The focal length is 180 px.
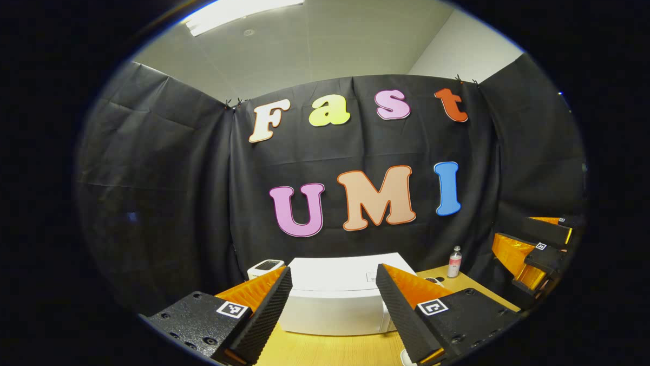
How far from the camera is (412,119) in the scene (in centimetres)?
76.3

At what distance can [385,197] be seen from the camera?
750 mm

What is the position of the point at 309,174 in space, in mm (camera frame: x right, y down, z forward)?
(-75, -47, 847)

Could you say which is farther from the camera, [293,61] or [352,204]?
[293,61]

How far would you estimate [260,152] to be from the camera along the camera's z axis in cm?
92.9

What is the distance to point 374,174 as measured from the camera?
778mm

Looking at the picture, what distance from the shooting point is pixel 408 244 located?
702 mm

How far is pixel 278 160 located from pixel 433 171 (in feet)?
2.580

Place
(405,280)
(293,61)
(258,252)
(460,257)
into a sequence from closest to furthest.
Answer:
(405,280)
(460,257)
(258,252)
(293,61)

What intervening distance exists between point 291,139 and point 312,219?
485 millimetres

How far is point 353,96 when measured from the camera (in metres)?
0.836

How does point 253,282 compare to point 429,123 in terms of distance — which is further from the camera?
point 429,123

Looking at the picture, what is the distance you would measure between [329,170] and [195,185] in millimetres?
703

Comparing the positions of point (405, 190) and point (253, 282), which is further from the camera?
point (405, 190)

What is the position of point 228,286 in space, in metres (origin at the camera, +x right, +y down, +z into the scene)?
(-0.592, 0.692, 0.737)

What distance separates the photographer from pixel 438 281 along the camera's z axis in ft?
1.703

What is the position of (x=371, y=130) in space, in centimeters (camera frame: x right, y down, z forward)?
(22.8, -29.9, 80.1)

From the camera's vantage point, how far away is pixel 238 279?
32.51 inches

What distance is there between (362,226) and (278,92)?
104.8cm

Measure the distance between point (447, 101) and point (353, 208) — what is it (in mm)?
885

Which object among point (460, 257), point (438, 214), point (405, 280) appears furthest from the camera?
point (438, 214)

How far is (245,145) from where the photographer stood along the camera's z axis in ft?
3.098

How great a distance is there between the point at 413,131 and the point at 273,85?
143.5 cm
